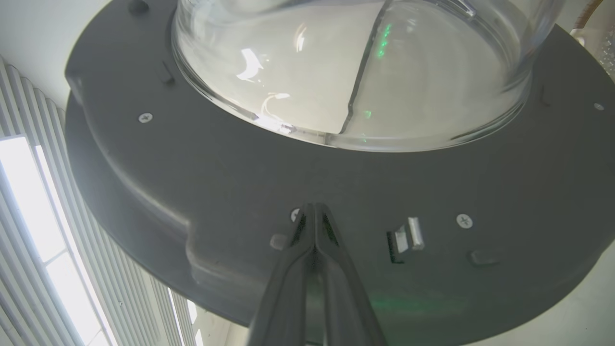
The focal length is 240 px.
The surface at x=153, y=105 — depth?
About 13.3cm.

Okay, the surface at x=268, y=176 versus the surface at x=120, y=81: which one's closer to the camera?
The surface at x=268, y=176.

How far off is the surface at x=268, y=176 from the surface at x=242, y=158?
About 1.7cm.

